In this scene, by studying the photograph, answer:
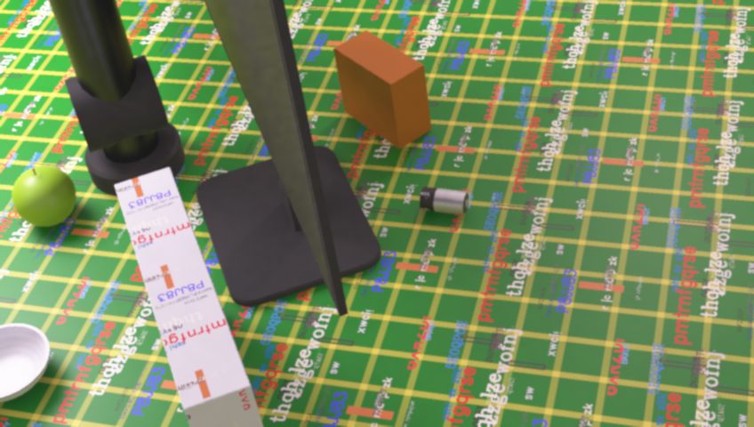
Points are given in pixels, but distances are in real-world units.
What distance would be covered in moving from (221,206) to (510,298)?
0.359 metres

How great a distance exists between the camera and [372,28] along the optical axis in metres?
1.622

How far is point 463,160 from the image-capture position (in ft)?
4.596

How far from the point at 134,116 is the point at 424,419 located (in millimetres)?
499

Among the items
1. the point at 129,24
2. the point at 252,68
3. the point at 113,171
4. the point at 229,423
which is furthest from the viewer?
the point at 129,24

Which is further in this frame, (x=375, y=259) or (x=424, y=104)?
(x=424, y=104)

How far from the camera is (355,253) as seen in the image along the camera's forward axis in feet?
4.252

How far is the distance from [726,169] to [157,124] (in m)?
0.647

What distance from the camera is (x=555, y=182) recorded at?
4.442 ft

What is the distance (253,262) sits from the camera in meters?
1.305

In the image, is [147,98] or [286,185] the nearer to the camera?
[286,185]

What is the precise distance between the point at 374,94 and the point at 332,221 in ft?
0.556

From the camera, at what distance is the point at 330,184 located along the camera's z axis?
4.539 feet

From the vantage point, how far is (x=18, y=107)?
1588 mm

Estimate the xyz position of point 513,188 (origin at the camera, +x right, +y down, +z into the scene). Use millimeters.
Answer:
(154, -29, 1356)

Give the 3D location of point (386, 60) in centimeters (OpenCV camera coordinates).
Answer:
(1.1, -17.7, 139.8)

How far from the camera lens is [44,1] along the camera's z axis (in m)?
1.777
